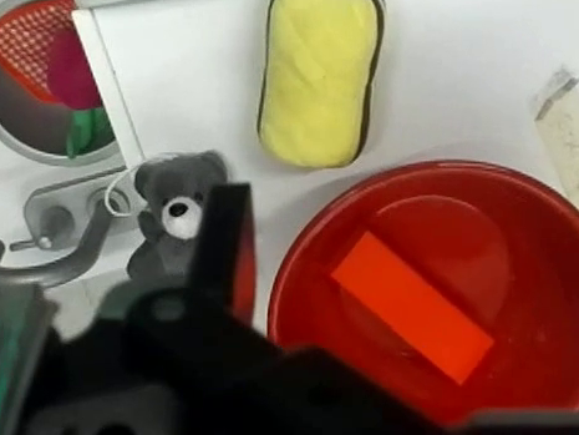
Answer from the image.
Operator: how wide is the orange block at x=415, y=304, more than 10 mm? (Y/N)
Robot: Y
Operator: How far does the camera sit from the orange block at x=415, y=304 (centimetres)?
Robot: 44.5 cm
